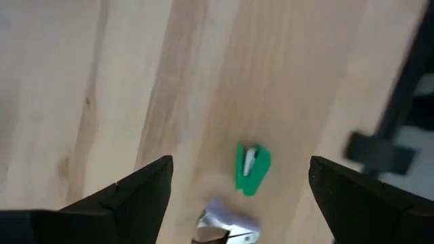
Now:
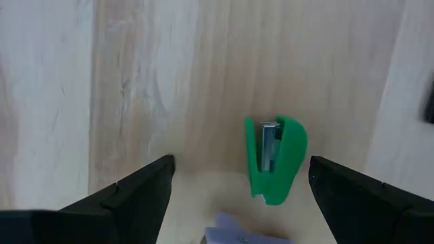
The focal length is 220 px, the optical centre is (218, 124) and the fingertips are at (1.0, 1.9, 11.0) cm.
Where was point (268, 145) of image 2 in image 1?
[250, 159]
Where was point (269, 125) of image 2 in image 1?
[251, 148]
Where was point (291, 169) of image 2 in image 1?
[260, 175]
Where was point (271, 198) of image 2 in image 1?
[247, 191]
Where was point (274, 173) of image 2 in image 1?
[251, 176]
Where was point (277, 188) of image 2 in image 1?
[251, 185]
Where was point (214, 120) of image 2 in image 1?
[219, 138]
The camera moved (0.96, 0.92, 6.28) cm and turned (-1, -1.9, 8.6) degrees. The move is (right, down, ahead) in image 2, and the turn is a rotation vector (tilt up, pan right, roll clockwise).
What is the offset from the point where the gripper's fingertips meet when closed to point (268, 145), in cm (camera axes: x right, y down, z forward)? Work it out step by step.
Same point in image 1: (250, 159)
Lens distortion: small
With the camera's turn undone = (250, 159) rotated by (1, 1.9, -8.6) degrees = (262, 150)
Parallax in x = 262 - 268 = -6 px, too small to triangulate
Depth by eye ≈ 9.2 cm
Right of the camera = (x - centre x) × depth / focal length = (268 - 218) × 9.2 / 220 = 2.1 cm
Down from the camera = (y - centre y) × depth / focal length = (145 - 124) × 9.2 / 220 = 0.9 cm
From the fingertips = (right, down, depth) - fingertips = (2.1, 0.9, 9.2) - (1.0, 1.9, 11.0) = (1.1, -1.0, -1.8) cm
Between the fingers? maybe
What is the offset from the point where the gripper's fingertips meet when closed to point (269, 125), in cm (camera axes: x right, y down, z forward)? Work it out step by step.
Same point in image 1: (251, 148)
Lens distortion: small
With the camera's turn undone = (251, 148) rotated by (1, 1.9, -8.6) degrees = (261, 138)
Parallax in y = 138 - 125 = 13 px
Pixels from centre = 138 - 124 = 14 px
Depth = (focal length × move down - pixels from centre × move ahead) / parallax = (220 × 0.92 - 14 × 6.28) / 13 = (202.4 - 87.92) / 13 = 114.48 / 13 = 8.8 cm
Right of the camera = (x - centre x) × depth / focal length = (269 - 218) × 8.8 / 220 = 2.0 cm
Down from the camera = (y - centre y) × depth / focal length = (125 - 124) × 8.8 / 220 = 0.0 cm
From the fingertips = (right, down, depth) - fingertips = (2.0, 0.0, 8.8) - (1.0, 1.9, 11.0) = (1.0, -1.9, -2.2) cm
Between the fingers? no
